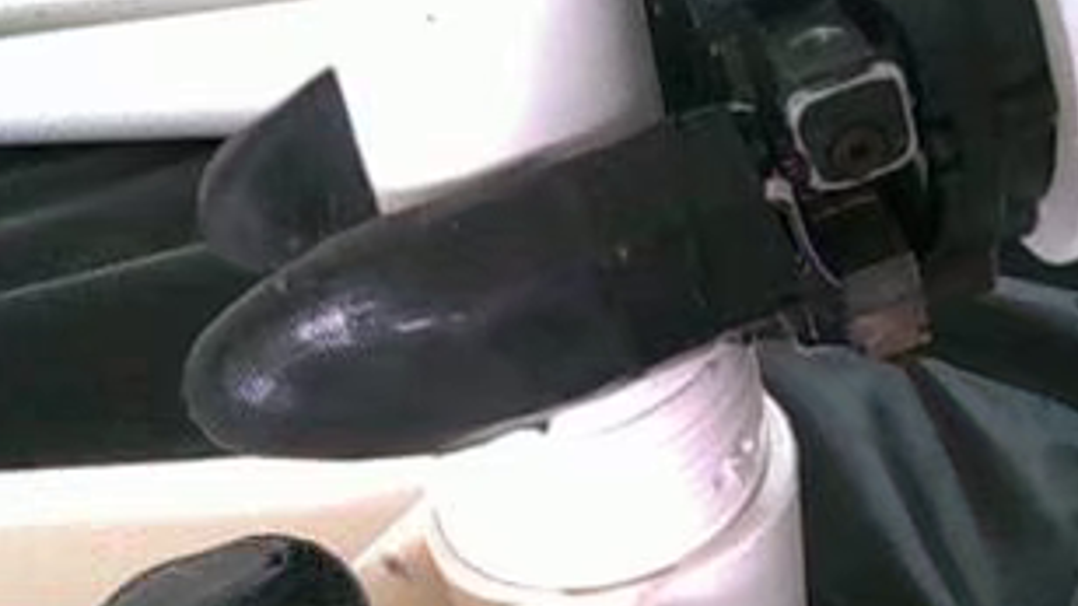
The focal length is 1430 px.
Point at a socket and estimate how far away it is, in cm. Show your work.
Pixel: (617, 509)
Opposite edges: (444, 566), (768, 424)
Apparent span = √((768 - 444)² + (566 - 424)²) = 354 px
True span ≈ 5.8 cm
Distance from the camera = focal length × true span / apparent span = 1430 × 5.8 / 354 = 23.4 cm
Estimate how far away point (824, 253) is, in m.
0.16
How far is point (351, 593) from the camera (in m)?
0.10
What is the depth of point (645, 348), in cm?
16.1
